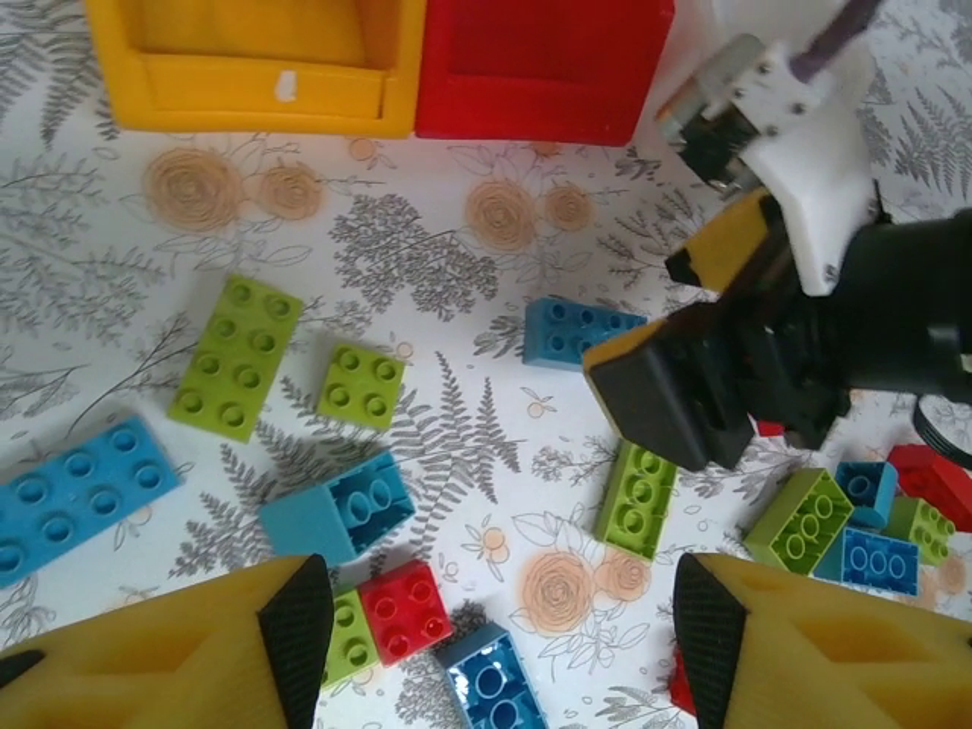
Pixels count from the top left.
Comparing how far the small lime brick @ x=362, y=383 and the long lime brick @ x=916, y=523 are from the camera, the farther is the long lime brick.
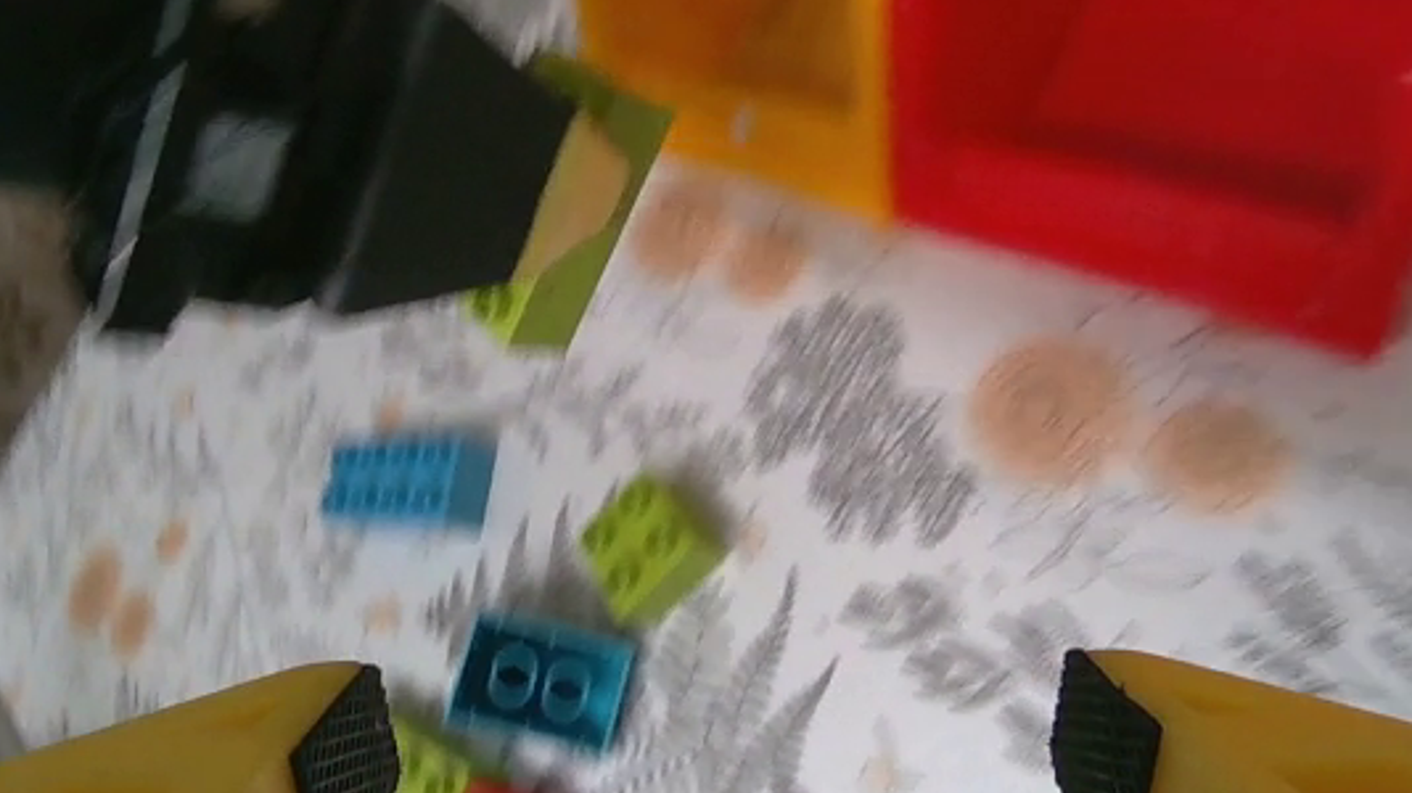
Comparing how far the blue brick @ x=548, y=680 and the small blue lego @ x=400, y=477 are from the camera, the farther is the small blue lego.
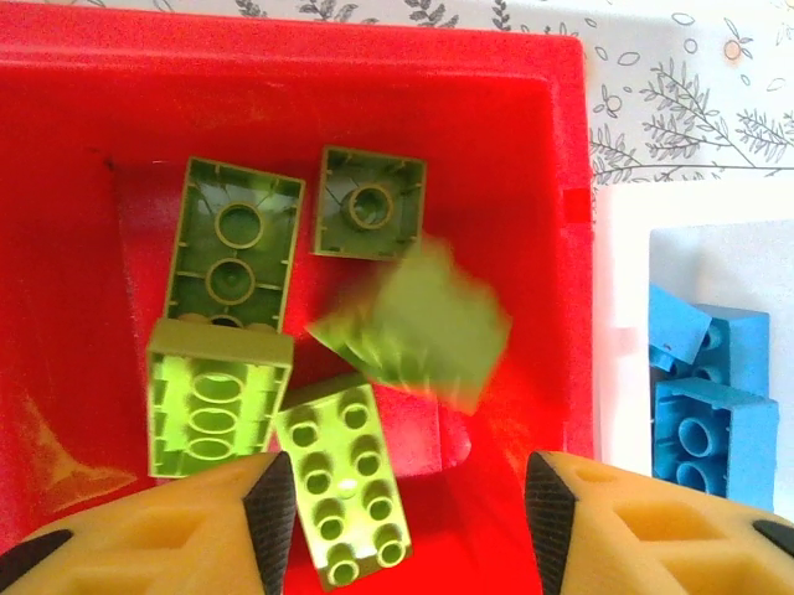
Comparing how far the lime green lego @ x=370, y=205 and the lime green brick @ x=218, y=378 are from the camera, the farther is the lime green lego.
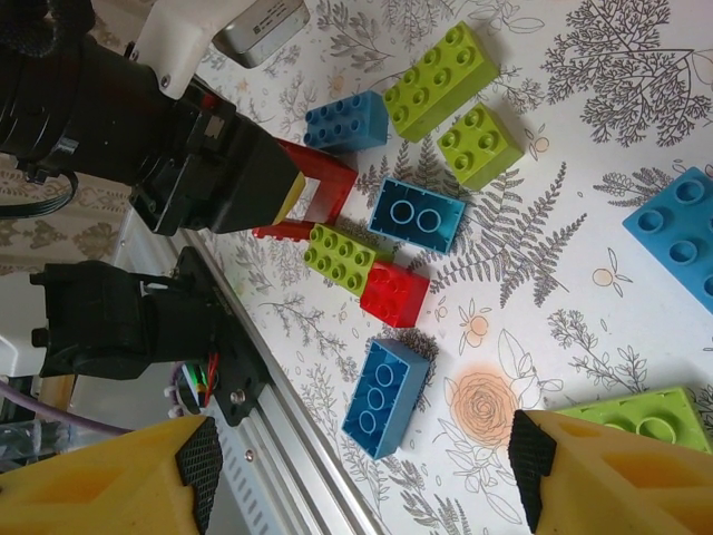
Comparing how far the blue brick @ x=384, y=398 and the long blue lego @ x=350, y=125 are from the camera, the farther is the long blue lego.
